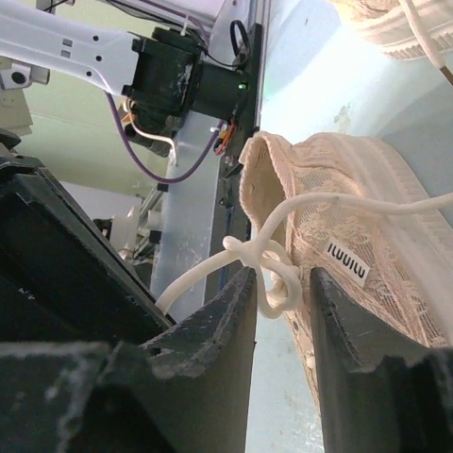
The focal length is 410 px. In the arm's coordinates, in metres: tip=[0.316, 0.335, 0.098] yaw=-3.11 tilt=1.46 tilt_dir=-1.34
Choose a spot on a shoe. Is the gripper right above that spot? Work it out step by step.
Shoe: at (417, 28)
Where the gripper would land: (281, 275)
Error right in the image ≈ 0.046 m
Error up in the image ≈ 0.109 m
Image right, in the arm's axes = (cos(yaw), sin(yaw)) = (cos(-3.11), sin(-3.11)) = (-1.000, -0.032)
Image up, in the arm's axes = (-sin(yaw), cos(yaw)) = (0.032, -1.000)
Move = error right × image right + error up × image up = 0.046 × (-1.000, -0.032) + 0.109 × (0.032, -1.000) = (-0.043, -0.110) m
Goal = tip + move = (0.316, 0.335) + (-0.043, -0.110) = (0.273, 0.225) m
Length of the move = √((-0.043)² + (-0.110)²) = 0.118 m
Lined up (within 0.02 m)? 0.118 ≥ 0.02, so no
